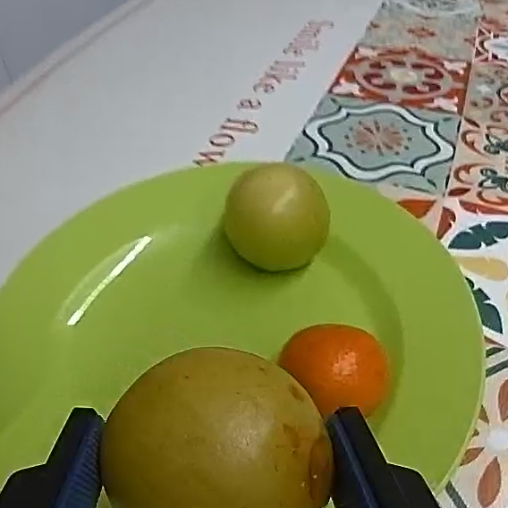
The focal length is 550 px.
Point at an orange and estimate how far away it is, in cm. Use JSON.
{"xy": [342, 368], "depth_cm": 18.4}
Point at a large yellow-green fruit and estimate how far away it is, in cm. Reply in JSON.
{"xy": [214, 448], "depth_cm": 10.2}
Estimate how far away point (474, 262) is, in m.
0.254
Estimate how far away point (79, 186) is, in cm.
34.7
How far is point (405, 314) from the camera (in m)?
0.224
